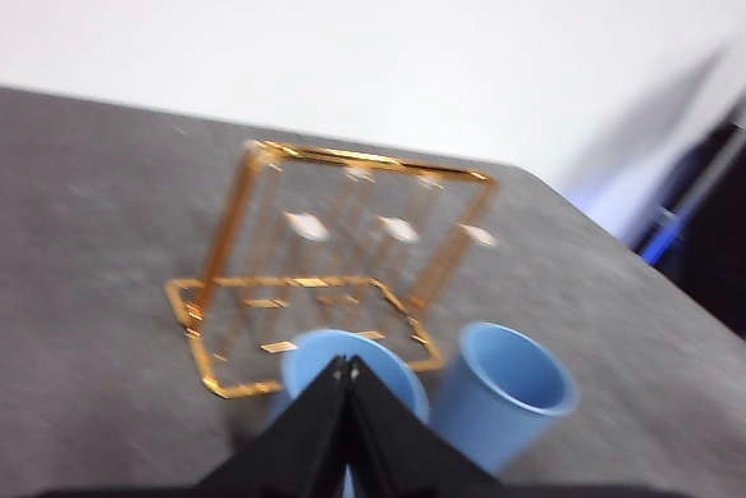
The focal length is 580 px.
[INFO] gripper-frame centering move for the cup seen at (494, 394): 0.095 m right and 0.140 m down
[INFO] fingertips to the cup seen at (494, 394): 0.263 m
